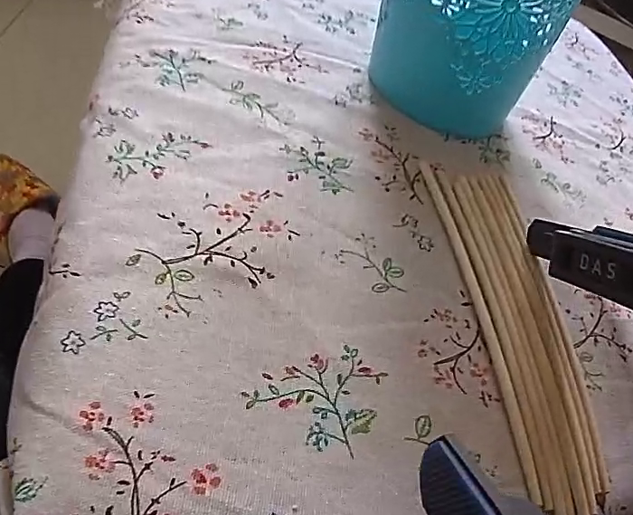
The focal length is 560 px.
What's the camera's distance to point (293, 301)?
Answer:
232 millimeters
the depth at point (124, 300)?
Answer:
209 millimeters
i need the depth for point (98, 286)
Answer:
208 millimeters
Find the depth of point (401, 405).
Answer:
214 millimeters
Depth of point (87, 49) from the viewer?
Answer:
1008 millimeters
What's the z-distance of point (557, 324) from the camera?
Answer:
263 millimeters
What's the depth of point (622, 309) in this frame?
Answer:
288 millimeters
